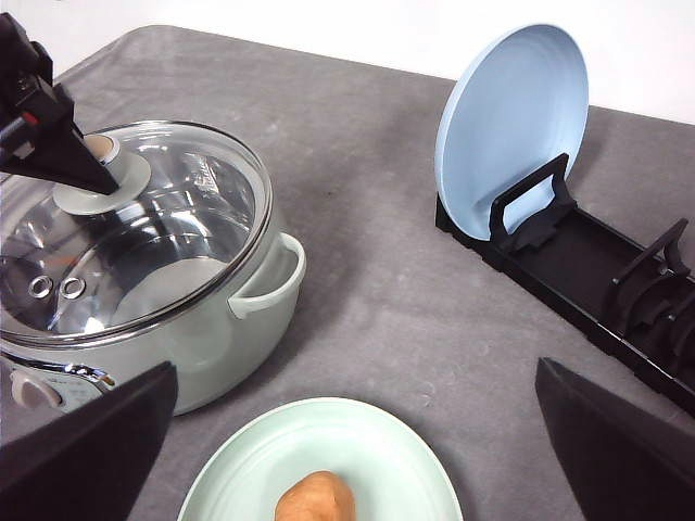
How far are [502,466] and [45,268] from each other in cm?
41.6

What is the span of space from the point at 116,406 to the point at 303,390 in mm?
351

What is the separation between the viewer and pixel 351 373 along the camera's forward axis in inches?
17.30

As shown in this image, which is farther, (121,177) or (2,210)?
(2,210)

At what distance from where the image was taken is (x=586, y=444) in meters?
0.092

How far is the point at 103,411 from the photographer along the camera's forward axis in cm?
9.2

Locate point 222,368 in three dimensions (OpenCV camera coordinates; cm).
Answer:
(-10.6, 8.6, 38.5)

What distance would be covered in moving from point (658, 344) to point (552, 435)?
0.365 meters

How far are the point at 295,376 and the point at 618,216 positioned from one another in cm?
38.4

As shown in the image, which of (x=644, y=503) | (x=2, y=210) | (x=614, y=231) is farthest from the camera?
(x=614, y=231)

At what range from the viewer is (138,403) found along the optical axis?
9.8 centimetres

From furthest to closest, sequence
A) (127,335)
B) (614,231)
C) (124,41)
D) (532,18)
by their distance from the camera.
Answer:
(124,41) → (532,18) → (614,231) → (127,335)

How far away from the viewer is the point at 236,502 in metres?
0.370

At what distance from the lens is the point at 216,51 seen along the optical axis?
86.2 centimetres

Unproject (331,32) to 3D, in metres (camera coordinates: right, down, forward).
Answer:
(-0.041, -0.365, 0.792)

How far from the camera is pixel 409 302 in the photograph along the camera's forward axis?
1.591 ft

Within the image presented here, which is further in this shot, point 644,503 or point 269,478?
point 269,478

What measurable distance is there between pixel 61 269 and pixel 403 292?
0.319 m

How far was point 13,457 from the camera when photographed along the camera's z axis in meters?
0.078

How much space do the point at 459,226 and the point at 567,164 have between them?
0.139 meters

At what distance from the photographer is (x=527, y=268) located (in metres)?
0.472

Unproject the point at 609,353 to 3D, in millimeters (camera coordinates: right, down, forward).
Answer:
(220, 82, 429)

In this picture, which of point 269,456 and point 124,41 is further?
point 124,41
